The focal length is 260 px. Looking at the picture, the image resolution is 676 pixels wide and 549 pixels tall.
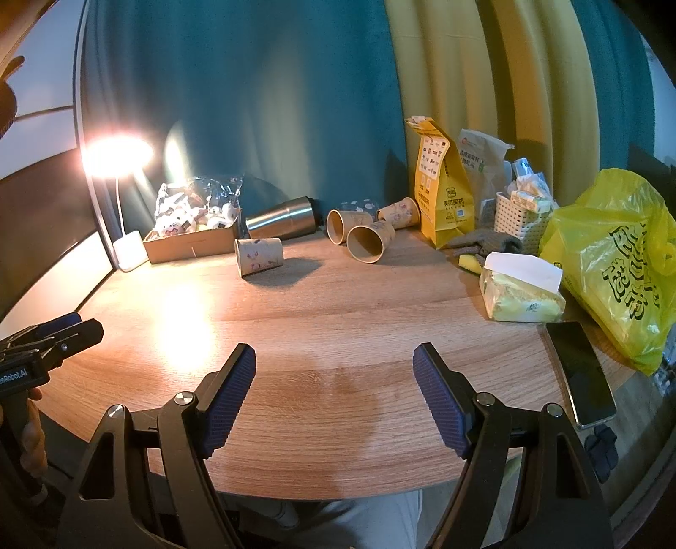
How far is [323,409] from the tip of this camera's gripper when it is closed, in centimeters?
14.5

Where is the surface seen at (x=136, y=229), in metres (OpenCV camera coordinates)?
(-0.564, -0.137, 0.571)

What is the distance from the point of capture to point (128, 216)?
1.773 feet

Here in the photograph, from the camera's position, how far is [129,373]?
0.265 m

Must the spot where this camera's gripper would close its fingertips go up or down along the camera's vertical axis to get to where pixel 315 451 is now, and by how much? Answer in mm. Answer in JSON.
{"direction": "down", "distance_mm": 122}

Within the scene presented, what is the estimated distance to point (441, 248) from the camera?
0.491 m

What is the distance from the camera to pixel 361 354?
0.297m

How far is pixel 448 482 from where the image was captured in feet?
0.512

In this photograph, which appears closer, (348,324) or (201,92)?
(348,324)

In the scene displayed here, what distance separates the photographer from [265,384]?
10.52 inches

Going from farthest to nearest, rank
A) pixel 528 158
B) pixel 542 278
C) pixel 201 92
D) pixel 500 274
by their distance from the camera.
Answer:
pixel 528 158 → pixel 201 92 → pixel 500 274 → pixel 542 278

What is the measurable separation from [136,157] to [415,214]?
0.713 meters

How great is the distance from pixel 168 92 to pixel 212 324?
56.3cm

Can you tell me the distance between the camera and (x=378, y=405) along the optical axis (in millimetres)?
237

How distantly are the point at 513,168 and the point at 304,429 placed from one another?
1.786 feet

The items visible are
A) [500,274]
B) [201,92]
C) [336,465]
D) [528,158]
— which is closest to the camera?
[336,465]

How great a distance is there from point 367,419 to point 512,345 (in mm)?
206

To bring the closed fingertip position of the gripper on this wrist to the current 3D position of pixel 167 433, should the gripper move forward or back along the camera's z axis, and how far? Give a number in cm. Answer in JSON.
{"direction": "back", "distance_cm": 7.5}

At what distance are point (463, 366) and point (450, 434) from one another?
0.223 m

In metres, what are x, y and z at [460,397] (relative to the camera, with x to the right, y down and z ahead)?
(0.042, 0.040, 0.074)

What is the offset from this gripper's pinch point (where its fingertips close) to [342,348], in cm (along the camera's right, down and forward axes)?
(0.7, 5.0, 17.8)

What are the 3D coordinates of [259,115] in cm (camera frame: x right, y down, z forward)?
(-17.9, -37.8, 50.4)

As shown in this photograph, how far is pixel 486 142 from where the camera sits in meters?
0.417

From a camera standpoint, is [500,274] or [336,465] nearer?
[336,465]

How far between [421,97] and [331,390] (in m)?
0.635

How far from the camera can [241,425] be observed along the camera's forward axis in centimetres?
22.2
